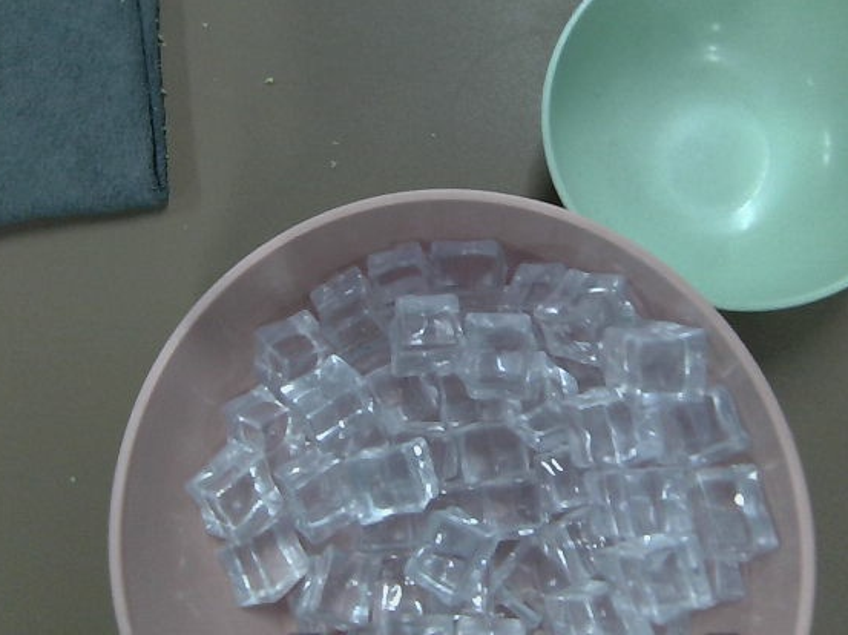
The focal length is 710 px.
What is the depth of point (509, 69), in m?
0.312
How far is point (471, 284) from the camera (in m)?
0.242
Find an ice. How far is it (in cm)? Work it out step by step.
Location: (264, 566)
Opposite edges: (230, 583), (302, 550)
Size in pixels = √((302 - 230)² + (583 - 550)²) = 79 px
Physical size ≈ 2.7 cm
Distance from the camera = focal length · physical size / size in pixels = 710 · 2.7 / 79 = 24.3 cm
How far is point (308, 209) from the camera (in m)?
0.315
